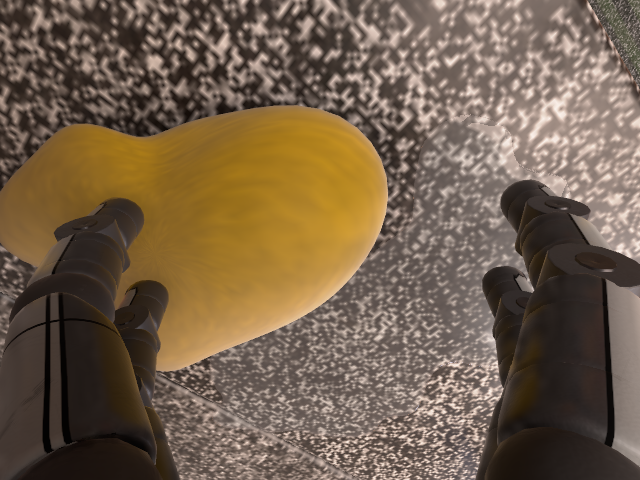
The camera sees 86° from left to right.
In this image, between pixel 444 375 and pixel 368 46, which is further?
pixel 444 375

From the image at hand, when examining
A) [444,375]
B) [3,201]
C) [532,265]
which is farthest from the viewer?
[444,375]

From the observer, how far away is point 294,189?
13.5 centimetres

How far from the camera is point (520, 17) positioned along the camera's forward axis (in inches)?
5.95

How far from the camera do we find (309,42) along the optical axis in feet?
0.509

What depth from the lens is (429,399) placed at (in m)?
0.273

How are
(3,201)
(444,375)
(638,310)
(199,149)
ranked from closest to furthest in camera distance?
(638,310) → (199,149) → (3,201) → (444,375)

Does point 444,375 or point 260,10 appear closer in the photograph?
point 260,10

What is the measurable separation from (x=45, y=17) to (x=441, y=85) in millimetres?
181

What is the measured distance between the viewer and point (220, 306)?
0.173 metres

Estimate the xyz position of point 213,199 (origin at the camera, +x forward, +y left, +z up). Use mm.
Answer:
(141, 44, 17)

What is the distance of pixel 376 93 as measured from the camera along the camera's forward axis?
166mm

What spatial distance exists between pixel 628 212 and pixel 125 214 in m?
0.256

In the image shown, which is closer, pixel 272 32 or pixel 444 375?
pixel 272 32

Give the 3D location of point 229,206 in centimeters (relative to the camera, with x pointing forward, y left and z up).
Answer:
(14.0, 3.7, 1.4)

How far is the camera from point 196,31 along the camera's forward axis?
15.3cm

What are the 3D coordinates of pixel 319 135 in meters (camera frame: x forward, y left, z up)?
(0.132, 0.000, 0.040)

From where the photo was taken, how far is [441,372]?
0.847ft

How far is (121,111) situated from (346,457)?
32.1 cm

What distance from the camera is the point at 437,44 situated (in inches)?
6.14

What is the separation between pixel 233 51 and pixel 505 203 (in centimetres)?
13.3

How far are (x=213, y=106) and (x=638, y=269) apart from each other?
0.555 ft

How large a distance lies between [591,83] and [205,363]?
0.286 meters
